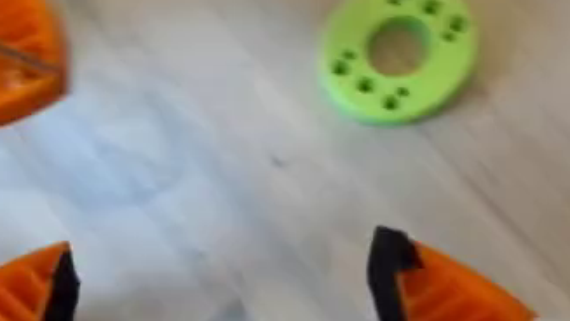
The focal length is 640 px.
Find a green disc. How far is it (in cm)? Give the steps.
Position in the image: (410, 0)
Opposite edges: (323, 50), (476, 50)
Size in the image = 476 − 323 = 153 px
Real size ≈ 9.0 cm
Depth = focal length × real size ÷ size in the image = 640 × 9.0 ÷ 153 = 37.6 cm
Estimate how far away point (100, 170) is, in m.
0.45
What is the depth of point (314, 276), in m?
0.40
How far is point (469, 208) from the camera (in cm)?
38.7
